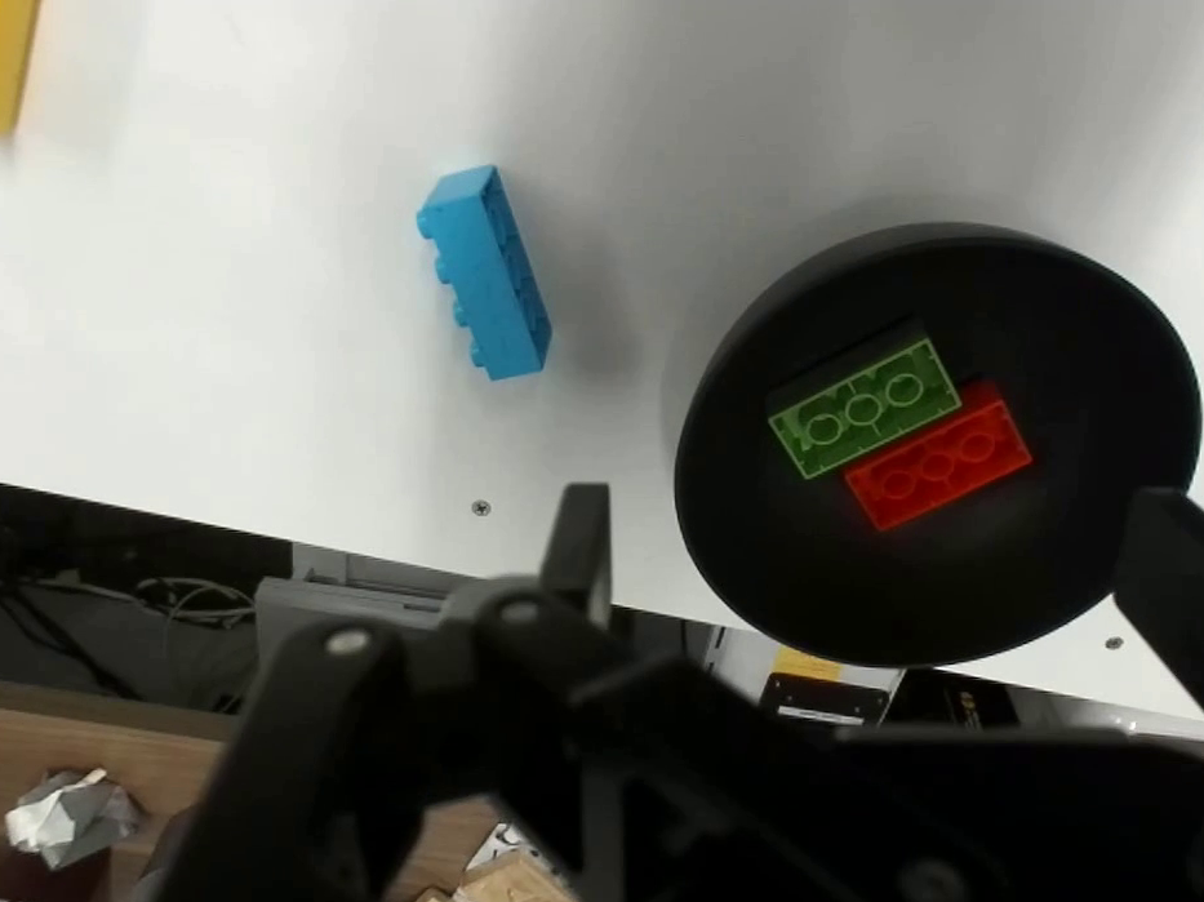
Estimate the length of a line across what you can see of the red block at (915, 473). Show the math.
Actual size ≈ 6.5 cm
Edge pixels: (861, 506), (1012, 417)
Size in the image = √((1012 − 861)² + (506 − 417)²) = 175 px
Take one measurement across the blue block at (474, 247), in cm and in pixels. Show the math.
Actual size ≈ 6.9 cm
Edge pixels: (449, 174), (519, 375)
Size in the image = √((519 − 449)² + (375 − 174)²) = 213 px
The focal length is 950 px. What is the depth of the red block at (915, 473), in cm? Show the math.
Distance from the camera = focal length × actual size ÷ size in the image = 950 × 6.5 ÷ 175 = 35.3 cm
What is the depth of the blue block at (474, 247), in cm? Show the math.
Distance from the camera = focal length × actual size ÷ size in the image = 950 × 6.9 ÷ 213 = 30.8 cm
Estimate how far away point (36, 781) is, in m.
0.60
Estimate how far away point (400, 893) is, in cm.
67.7
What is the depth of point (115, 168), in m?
0.32
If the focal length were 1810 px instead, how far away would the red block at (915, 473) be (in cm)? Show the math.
Distance from the camera = focal length × actual size ÷ size in the image = 1810 × 6.5 ÷ 175 = 67.2 cm
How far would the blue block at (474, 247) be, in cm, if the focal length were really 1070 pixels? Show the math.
Distance from the camera = focal length × actual size ÷ size in the image = 1070 × 6.9 ÷ 213 = 34.7 cm
